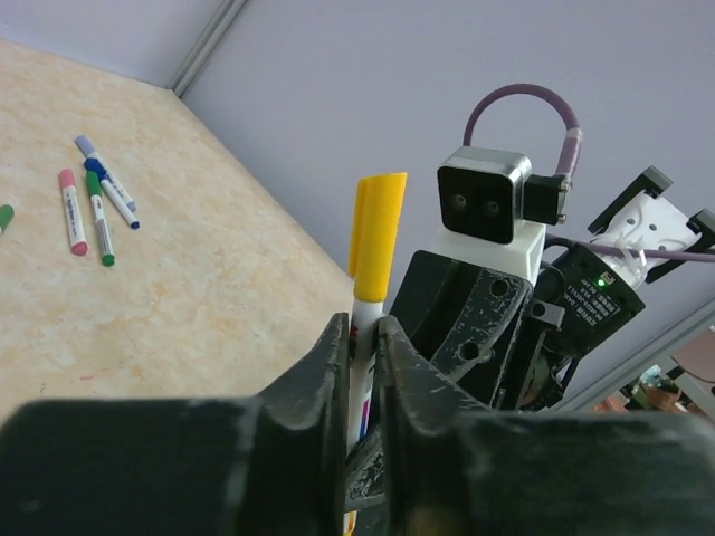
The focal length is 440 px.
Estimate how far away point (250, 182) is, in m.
0.834
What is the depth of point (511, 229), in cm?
21.5
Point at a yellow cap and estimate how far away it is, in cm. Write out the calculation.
Location: (381, 192)
Endpoints: (362, 300), (383, 174)
Span in pixels = sqrt((383 - 362)^2 + (300 - 174)^2) = 128 px
Actual span: about 3.8 cm
Depth = focal length * actual span / span in pixels = 440 * 3.8 / 128 = 13.1 cm
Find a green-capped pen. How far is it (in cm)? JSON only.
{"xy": [93, 179], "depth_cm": 48.3}
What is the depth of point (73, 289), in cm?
37.2
